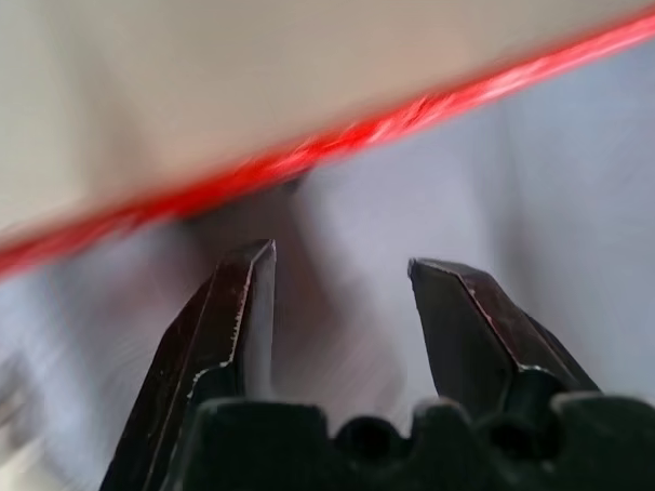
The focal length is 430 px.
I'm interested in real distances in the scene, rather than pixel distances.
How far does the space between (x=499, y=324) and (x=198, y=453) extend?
0.05 metres

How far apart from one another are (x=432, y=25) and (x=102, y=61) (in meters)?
0.10

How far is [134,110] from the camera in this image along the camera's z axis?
0.12m

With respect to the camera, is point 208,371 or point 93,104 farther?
point 93,104

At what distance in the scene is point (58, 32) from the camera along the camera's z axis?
0.375ft

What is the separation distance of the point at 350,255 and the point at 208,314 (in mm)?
72

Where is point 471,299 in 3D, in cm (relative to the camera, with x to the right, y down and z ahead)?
(2.5, 0.9, 7.5)

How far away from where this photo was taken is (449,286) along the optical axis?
0.276 ft

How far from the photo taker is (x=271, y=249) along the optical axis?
0.378 ft

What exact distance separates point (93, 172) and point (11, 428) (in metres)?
0.08

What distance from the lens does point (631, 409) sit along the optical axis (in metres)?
0.06

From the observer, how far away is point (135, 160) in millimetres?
122

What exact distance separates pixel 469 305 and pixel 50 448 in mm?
131

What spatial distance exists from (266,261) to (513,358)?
57mm

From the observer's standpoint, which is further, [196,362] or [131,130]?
[131,130]

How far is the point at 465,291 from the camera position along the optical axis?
77mm

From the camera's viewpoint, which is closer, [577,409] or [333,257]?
[577,409]

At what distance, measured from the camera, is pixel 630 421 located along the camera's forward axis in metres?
0.06

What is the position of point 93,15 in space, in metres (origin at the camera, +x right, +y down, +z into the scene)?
(-0.065, -0.064, 0.115)

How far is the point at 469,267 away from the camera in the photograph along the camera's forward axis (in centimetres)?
8.9

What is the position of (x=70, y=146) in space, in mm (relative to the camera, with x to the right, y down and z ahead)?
(-73, -28, 119)
